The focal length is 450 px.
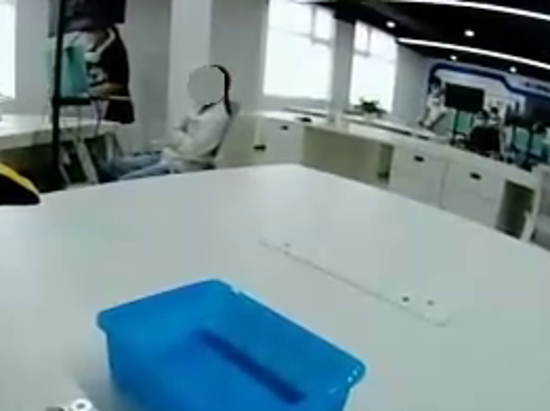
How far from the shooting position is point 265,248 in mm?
632

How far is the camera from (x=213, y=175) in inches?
43.25

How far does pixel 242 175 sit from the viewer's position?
1.129 m

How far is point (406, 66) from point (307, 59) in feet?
5.769

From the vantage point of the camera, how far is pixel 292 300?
0.484 meters

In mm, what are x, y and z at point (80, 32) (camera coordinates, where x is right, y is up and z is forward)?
(-874, 886, 1894)

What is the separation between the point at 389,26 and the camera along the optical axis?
5.999 m

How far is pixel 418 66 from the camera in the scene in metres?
6.410

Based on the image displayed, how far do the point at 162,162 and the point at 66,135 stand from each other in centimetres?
57.8

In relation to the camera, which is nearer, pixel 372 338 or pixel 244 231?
pixel 372 338

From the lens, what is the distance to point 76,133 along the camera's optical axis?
7.683 ft

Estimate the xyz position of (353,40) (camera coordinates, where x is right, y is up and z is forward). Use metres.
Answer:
(1.124, 2.323, 5.846)

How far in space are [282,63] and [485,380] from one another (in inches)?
206.34

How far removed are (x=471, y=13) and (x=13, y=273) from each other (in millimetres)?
5936

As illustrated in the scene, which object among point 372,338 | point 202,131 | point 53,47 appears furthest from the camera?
point 202,131

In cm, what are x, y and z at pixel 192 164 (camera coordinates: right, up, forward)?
(-44.0, 23.0, 238.8)

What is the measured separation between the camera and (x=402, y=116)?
6297 millimetres

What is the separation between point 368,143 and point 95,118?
199.6 centimetres

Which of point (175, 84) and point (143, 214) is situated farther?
point (175, 84)

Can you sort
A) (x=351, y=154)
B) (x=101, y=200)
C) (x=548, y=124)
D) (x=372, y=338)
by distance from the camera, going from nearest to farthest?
(x=372, y=338)
(x=101, y=200)
(x=351, y=154)
(x=548, y=124)

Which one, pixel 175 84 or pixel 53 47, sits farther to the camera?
pixel 175 84

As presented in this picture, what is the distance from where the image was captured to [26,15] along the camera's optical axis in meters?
3.644

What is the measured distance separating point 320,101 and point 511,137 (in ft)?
8.045
